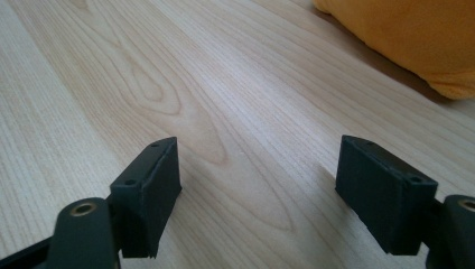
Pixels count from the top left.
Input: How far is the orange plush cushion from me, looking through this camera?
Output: 0.105 m
